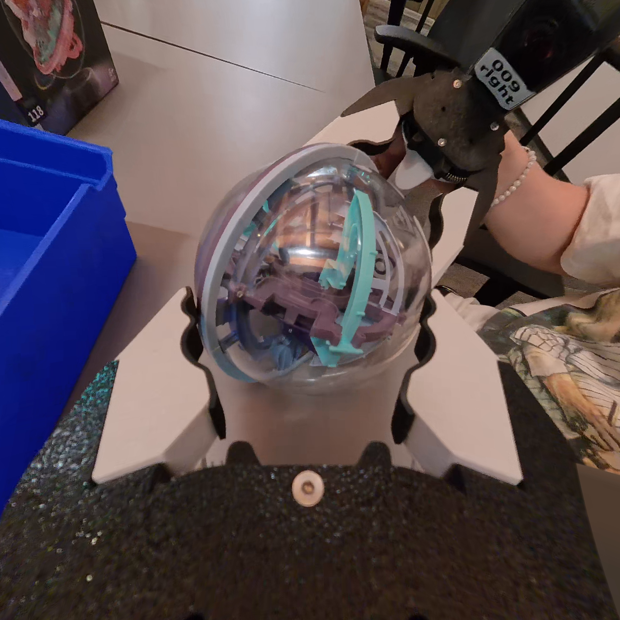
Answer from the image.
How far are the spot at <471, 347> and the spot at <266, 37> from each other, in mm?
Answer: roughly 765 millimeters
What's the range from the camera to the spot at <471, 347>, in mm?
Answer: roughly 90 millimeters
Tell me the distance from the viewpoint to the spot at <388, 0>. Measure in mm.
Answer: roughly 3625 millimeters
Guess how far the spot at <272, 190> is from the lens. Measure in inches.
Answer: roughly 4.8 inches
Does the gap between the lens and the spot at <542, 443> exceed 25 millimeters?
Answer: yes
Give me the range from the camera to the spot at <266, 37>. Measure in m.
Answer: roughly 0.552 meters
